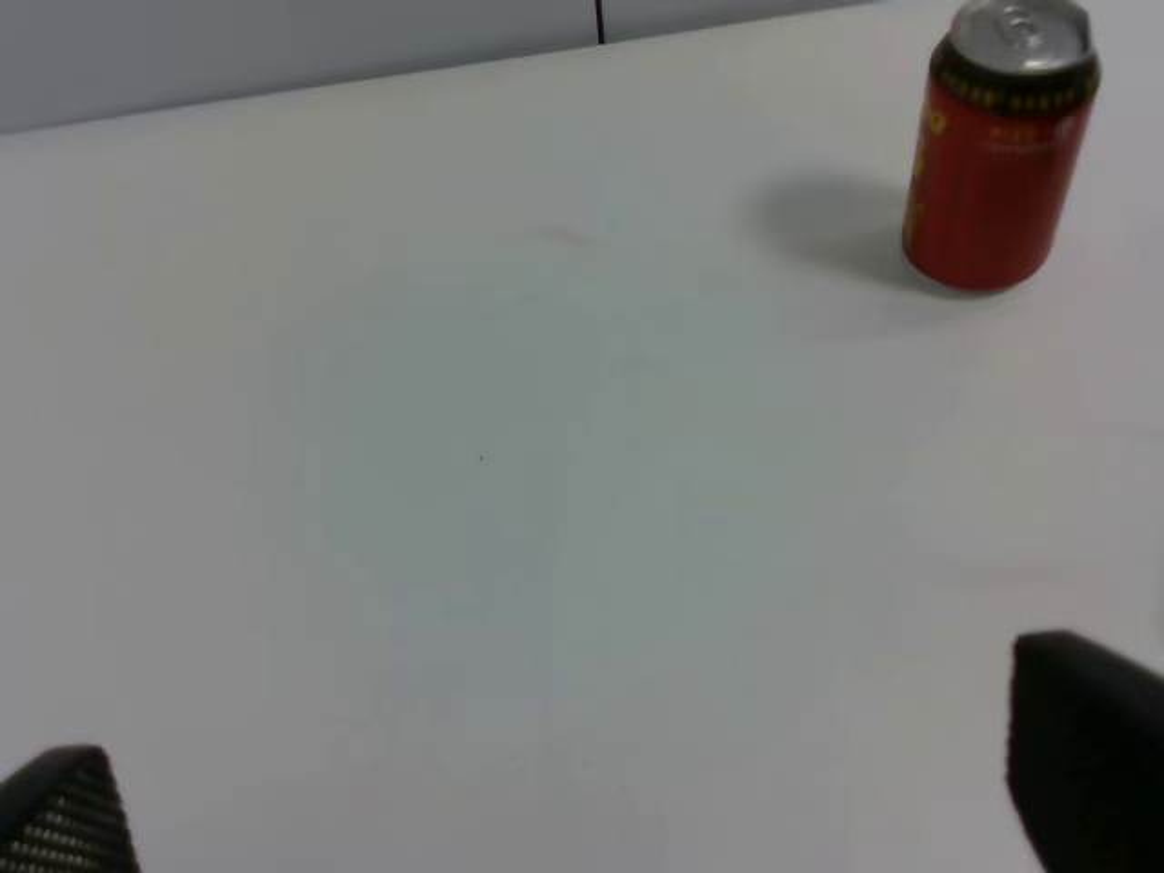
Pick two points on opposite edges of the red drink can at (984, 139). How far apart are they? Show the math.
Actual span: about 5.8 cm
Edge pixels: (920, 129), (1077, 155)
Span in the image = sqrt((1077 - 920)^2 + (155 - 129)^2) = 159 px
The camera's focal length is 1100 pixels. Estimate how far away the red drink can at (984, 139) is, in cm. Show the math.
Distance = focal length * actual span / span in the image = 1100 * 5.8 / 159 = 40.1 cm
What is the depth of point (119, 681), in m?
0.39
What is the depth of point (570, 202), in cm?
52.4
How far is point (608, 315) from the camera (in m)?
0.48
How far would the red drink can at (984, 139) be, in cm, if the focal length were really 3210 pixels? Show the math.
Distance = focal length * actual span / span in the image = 3210 * 5.8 / 159 = 117.1 cm
